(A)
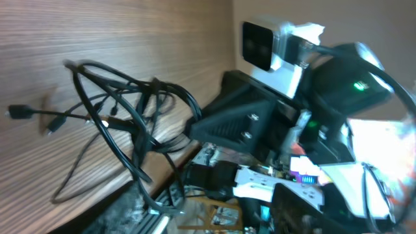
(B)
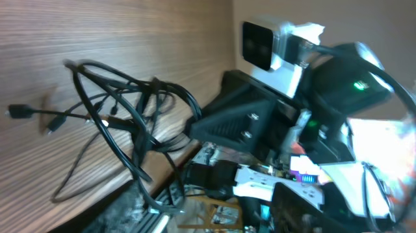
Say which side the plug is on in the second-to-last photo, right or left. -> left
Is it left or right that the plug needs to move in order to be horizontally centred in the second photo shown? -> right
